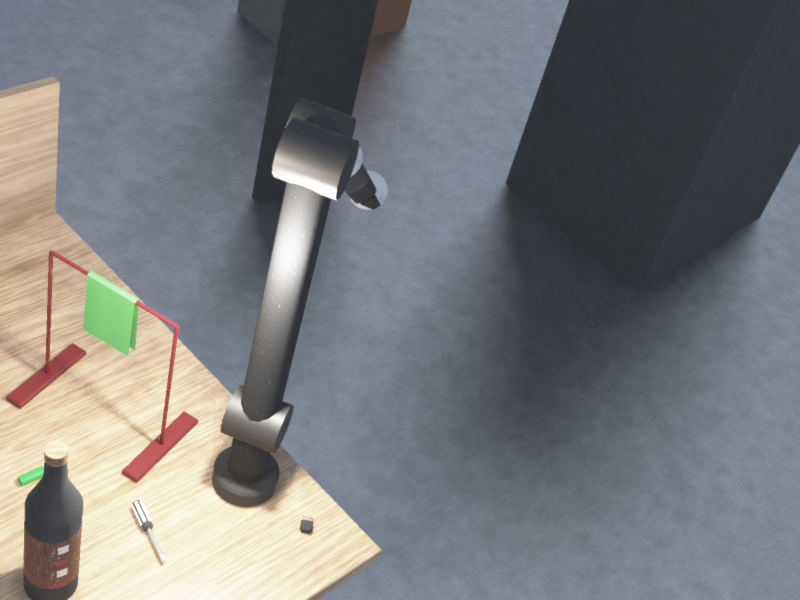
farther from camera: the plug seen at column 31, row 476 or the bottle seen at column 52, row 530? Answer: plug
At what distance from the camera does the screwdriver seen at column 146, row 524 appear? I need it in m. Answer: 1.85
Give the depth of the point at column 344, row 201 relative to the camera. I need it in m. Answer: 3.60
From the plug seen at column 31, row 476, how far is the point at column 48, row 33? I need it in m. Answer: 2.36
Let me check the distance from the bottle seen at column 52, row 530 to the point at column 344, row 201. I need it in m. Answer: 2.08
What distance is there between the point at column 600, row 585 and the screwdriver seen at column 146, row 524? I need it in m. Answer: 1.30
